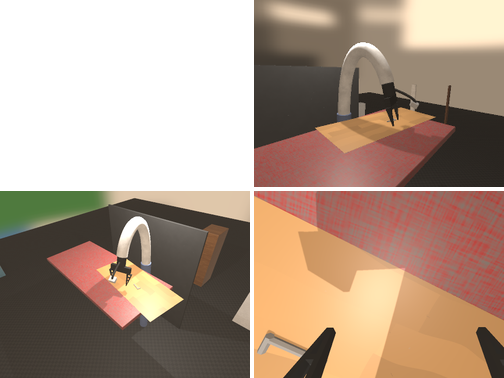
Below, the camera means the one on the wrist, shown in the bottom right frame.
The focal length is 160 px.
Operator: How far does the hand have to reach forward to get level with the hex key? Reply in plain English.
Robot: Around 1.3 centimetres forward.
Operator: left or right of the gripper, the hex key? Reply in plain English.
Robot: Looks like left.
